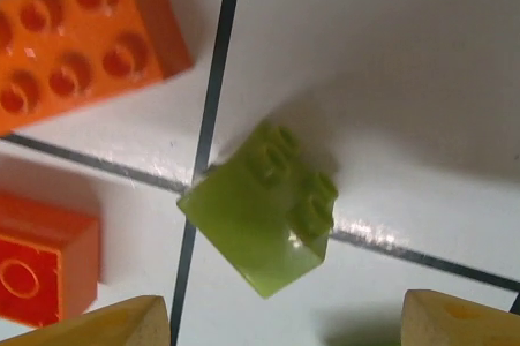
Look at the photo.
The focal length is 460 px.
- Sweeping a vertical line from the image's left edge toward its right, would it reach the orange brick near (13, 258) before the lime green lego near (262, 207)?
- Yes
- Which side edge of the image is the lime green lego near (262, 207) not nearer to than the orange brick near (13, 258), right or left?
- Left
